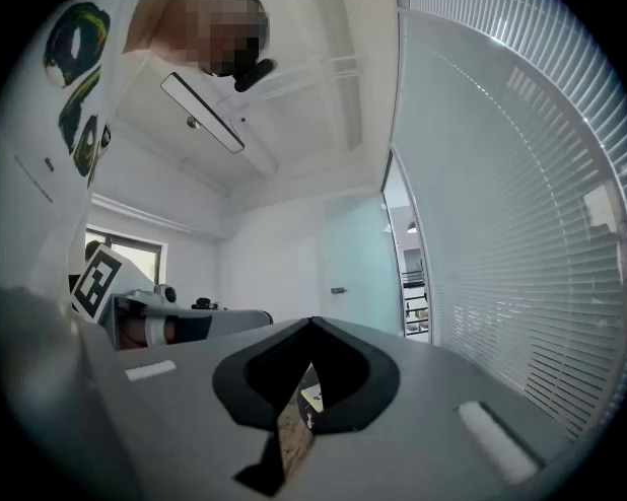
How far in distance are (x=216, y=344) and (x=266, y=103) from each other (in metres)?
2.585

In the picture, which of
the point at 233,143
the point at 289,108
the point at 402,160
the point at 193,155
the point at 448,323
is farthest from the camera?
the point at 193,155

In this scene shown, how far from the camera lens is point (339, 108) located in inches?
64.50

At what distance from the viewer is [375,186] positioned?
205.8cm

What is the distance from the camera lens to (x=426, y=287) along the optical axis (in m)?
0.966

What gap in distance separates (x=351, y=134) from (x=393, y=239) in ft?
6.067

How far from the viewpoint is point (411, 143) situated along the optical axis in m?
0.826

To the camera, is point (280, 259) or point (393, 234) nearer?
point (393, 234)

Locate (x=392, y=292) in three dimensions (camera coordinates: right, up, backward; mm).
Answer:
(1004, -547, -1817)

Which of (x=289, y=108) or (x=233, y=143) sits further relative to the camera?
(x=289, y=108)

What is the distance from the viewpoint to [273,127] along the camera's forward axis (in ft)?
6.316

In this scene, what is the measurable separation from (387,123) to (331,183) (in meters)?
1.325

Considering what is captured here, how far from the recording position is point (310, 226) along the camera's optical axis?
225.2 cm

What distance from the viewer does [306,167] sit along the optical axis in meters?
2.502

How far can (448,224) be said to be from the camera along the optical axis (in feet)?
2.160

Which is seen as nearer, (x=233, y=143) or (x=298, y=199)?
(x=233, y=143)

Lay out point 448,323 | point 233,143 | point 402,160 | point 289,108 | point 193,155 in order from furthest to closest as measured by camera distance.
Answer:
point 193,155, point 289,108, point 233,143, point 402,160, point 448,323

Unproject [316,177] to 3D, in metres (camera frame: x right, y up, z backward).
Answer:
(0.041, 1.208, -2.403)

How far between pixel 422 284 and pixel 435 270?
1264mm

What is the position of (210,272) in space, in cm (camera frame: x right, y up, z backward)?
(-195.2, -42.9, -260.2)

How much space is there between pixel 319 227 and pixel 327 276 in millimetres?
706

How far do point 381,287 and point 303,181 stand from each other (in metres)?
2.051

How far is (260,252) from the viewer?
245.5 centimetres
